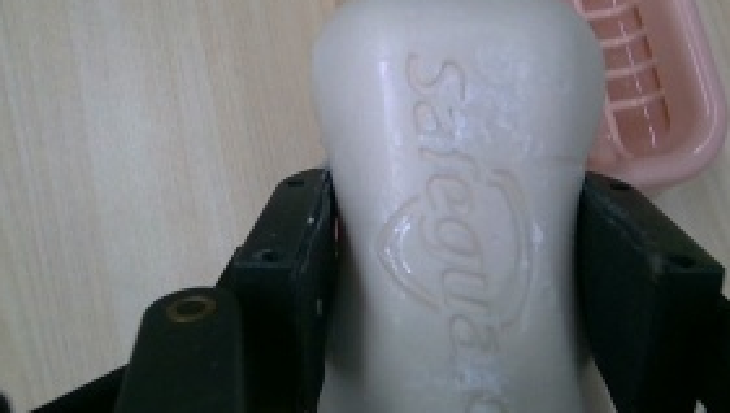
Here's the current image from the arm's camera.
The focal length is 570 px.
lens-to-point (1, 359) distance - 6.8 inches
closest between point (645, 393) and point (63, 19) - point (645, 393)
point (409, 302) distance from lens - 2.8 inches
camera depth of point (1, 310) - 6.9 inches
